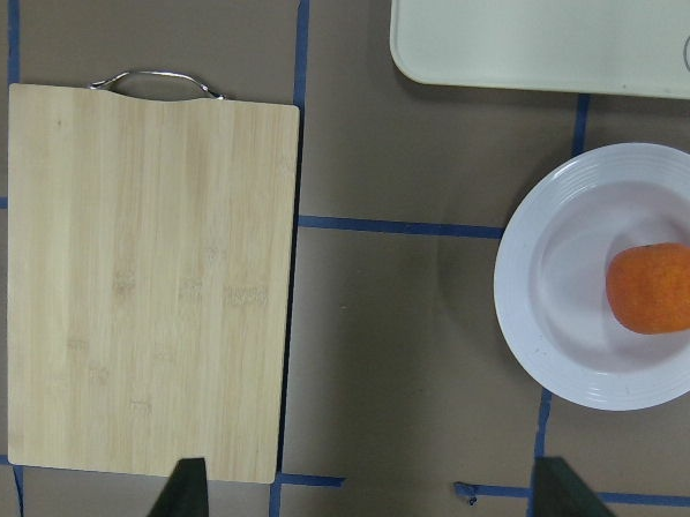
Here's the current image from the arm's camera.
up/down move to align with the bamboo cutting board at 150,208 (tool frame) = 3.3 inches up.
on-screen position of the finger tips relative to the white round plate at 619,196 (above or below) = Below.
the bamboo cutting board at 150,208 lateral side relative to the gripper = Left.
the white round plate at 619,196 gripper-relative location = 9.1 inches right, 3.7 inches up, 11.7 inches forward.
